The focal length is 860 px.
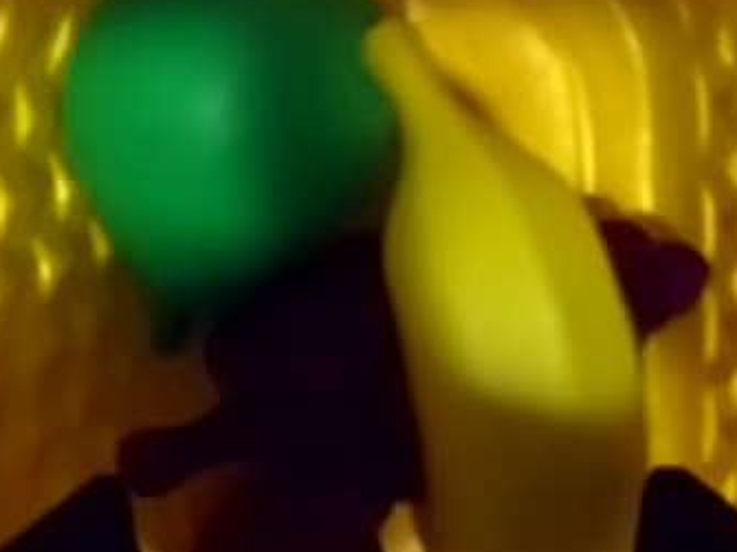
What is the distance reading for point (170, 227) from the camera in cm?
14.1

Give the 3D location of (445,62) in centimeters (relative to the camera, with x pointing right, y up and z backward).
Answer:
(1.7, 4.9, -19.3)

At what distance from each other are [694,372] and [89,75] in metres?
0.163

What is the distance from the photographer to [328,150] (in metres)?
0.137

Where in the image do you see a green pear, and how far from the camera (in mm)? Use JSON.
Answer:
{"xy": [223, 106], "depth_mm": 132}

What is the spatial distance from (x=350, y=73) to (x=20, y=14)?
0.182 feet

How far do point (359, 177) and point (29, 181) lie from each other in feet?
0.189

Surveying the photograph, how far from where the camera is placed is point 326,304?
0.474 feet

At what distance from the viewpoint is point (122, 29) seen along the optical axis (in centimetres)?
13.4

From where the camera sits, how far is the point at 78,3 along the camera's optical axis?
0.136 meters

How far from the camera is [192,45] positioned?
0.432 feet

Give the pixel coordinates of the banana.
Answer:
(504, 383)

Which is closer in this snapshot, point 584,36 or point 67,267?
point 67,267

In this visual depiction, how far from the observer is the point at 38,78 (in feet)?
0.446

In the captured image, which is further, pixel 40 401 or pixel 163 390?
pixel 163 390

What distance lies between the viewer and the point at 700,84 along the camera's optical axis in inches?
7.37

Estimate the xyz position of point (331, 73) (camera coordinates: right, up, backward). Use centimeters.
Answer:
(-0.6, 3.3, -13.6)

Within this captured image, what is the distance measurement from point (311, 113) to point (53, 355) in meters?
0.063

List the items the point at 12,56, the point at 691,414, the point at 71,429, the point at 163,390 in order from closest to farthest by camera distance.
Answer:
1. the point at 12,56
2. the point at 71,429
3. the point at 163,390
4. the point at 691,414
